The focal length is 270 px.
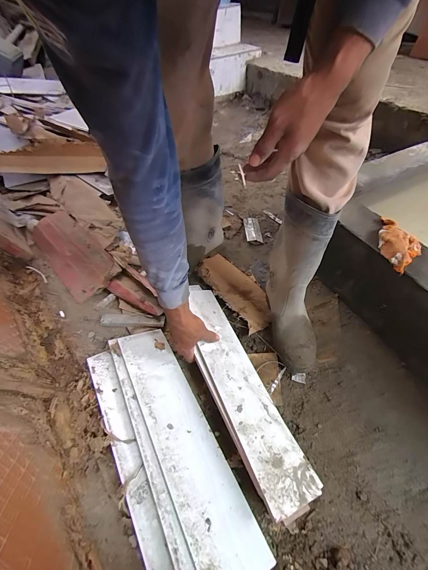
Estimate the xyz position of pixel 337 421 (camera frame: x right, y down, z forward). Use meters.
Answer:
(0.263, 0.292, 0.585)

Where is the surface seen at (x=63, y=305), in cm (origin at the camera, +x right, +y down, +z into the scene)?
(-45.5, 6.3, 82.9)

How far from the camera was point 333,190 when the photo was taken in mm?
491

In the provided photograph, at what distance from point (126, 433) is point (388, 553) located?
1.634 feet

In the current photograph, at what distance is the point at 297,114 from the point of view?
0.35 meters

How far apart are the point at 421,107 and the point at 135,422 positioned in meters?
1.58

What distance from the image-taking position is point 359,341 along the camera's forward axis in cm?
69.8

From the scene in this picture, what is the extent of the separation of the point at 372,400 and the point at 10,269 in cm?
110.9

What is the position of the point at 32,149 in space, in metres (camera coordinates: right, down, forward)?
(-0.750, -0.562, 1.135)

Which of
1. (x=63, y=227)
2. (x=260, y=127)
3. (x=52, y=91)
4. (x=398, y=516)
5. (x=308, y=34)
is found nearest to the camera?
(x=308, y=34)

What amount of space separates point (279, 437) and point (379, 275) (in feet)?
1.38

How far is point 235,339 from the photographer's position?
665 millimetres

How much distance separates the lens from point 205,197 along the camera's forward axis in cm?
71.0

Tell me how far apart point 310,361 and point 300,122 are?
475 mm

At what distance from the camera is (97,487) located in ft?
1.67

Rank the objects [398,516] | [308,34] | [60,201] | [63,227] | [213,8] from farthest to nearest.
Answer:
[60,201] > [63,227] > [398,516] > [213,8] > [308,34]

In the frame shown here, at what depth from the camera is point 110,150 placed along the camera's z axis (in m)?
0.30

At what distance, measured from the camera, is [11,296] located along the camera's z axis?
795 millimetres

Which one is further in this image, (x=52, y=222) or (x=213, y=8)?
(x=52, y=222)

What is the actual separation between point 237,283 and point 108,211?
56.7 centimetres

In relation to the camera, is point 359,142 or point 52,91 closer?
point 359,142

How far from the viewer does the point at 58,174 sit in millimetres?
1206
